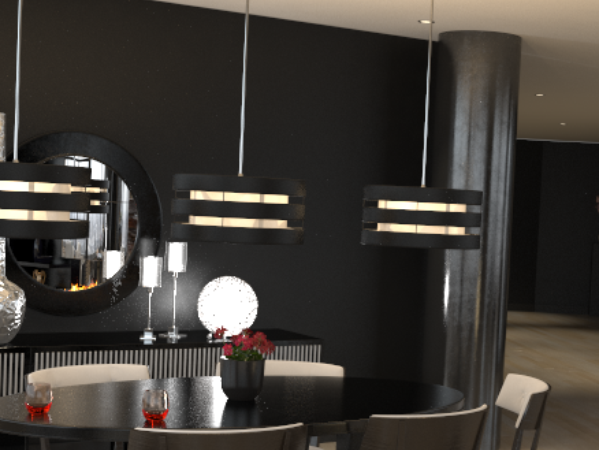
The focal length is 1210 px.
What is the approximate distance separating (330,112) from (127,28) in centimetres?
143

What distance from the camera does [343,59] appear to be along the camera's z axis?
7960 millimetres

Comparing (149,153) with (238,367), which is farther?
(149,153)

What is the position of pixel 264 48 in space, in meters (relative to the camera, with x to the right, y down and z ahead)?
(-0.21, -1.10, 7.68)

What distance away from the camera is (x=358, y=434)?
5216 millimetres

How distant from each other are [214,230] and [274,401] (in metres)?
0.77

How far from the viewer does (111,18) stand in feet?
23.6

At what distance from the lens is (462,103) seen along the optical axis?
773 cm

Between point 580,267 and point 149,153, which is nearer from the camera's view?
point 149,153

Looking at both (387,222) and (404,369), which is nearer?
(387,222)

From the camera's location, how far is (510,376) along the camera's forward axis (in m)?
5.79

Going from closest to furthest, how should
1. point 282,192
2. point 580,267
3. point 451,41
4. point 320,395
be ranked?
point 282,192 < point 320,395 < point 451,41 < point 580,267

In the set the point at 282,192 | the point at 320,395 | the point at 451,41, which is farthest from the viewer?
the point at 451,41

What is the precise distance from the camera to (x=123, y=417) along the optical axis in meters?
4.49

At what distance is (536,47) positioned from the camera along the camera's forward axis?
830 centimetres

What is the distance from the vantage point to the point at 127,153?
7.26 meters

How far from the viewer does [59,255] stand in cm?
709

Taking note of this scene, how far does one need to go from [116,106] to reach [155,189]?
53 cm

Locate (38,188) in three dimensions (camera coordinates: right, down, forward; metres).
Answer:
(-0.91, -0.13, 4.38)

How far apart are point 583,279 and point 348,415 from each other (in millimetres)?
14808

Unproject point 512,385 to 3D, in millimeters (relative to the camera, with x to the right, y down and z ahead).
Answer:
(1027, 774, 5749)

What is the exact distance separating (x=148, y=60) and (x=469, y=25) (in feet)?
6.48

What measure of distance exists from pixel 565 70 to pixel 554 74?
33cm
